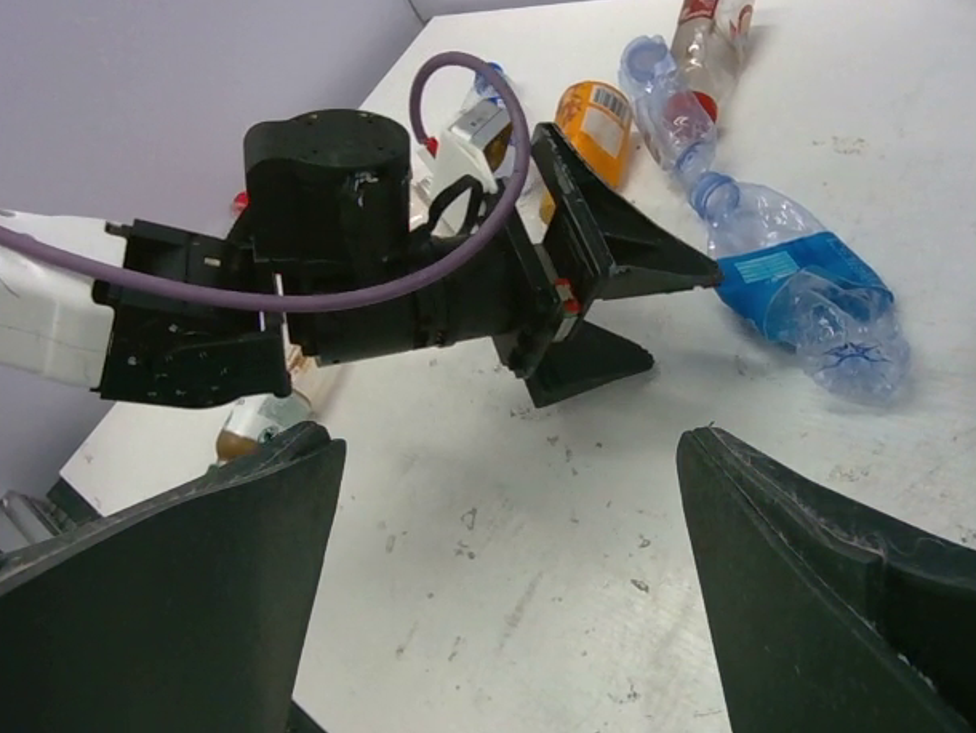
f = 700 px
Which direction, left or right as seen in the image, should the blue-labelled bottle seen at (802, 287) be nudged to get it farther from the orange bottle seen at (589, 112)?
right

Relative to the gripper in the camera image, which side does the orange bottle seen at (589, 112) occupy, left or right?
right

